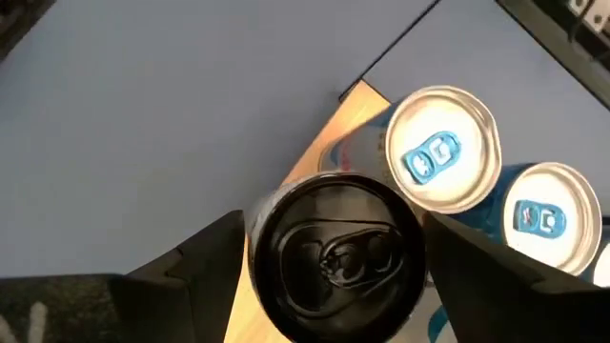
how far away is the point at (96, 14) from the camera in this shot
Tell me briefly. -> It's 26.9 centimetres away.
What's the camera depth reading for the point at (326, 237)? Tell me briefly. -> Around 10.6 centimetres.
Which of these two is further from the camera: the point at (283, 70), the point at (589, 116)? Tell me briefly. -> The point at (589, 116) is the farther one.
Please tell me the depth of the point at (565, 248) as seen from the camera. Tell me briefly. -> 14.8 centimetres, roughly.
Relative to the camera, is the point at (408, 270) farther off than the point at (546, 104)? -> No.
Not the pixel distance, the real one: how far is the point at (565, 248) from the point at (326, 237)? Tell me briefly. -> I get 12.6 centimetres.
